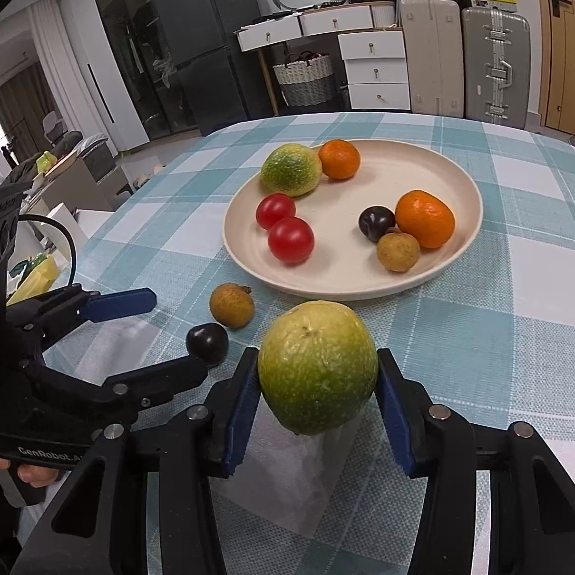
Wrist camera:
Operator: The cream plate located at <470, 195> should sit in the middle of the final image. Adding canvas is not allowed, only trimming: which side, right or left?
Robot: Left
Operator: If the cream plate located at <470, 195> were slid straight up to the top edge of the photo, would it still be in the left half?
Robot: No
